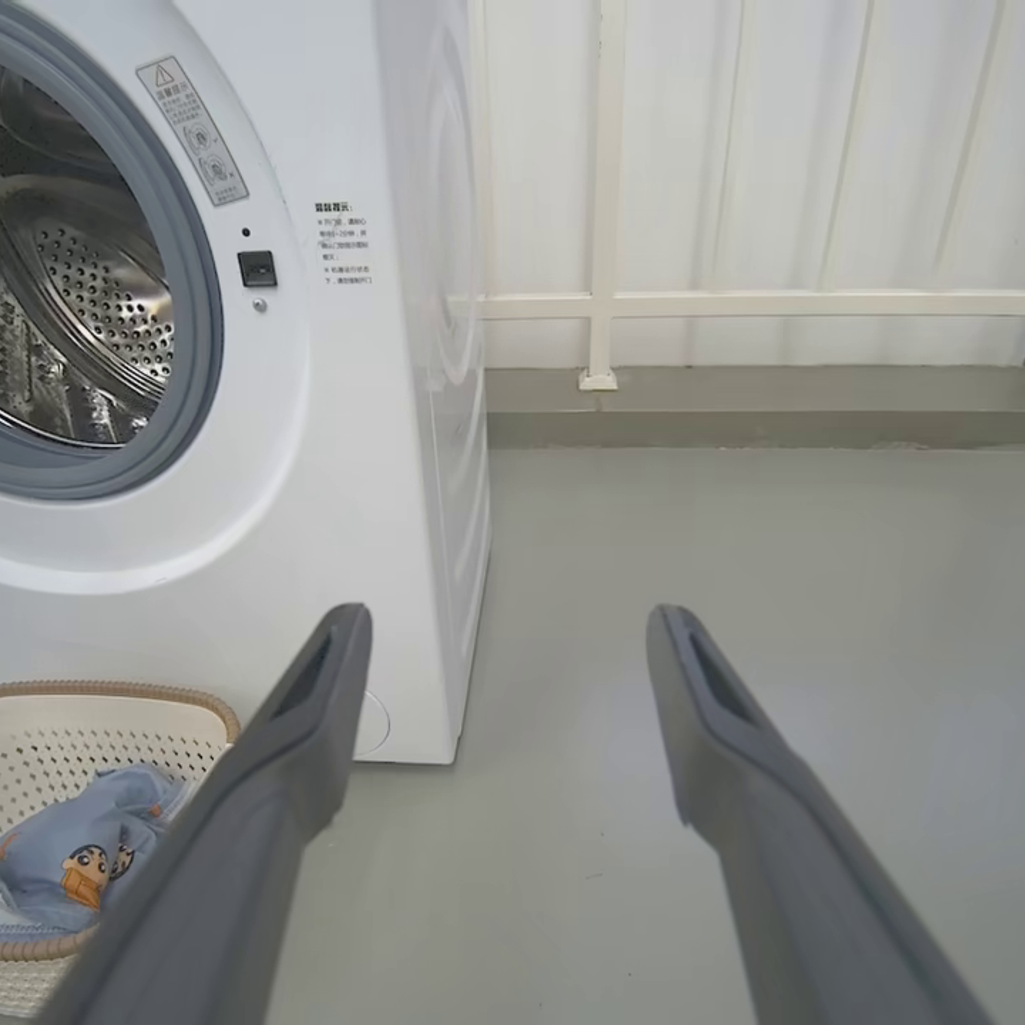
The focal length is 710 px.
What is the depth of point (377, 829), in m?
0.602
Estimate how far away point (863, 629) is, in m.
0.788
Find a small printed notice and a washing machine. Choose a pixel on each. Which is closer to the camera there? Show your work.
Small printed notice: at (345, 246), depth ≈ 40.2 cm
Washing machine: at (27, 289), depth ≈ 70.3 cm
Comparison: 40.2 < 70.3
Closer to the camera: small printed notice
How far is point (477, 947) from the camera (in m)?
0.510
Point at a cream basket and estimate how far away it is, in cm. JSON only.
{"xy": [14, 745], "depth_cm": 60.2}
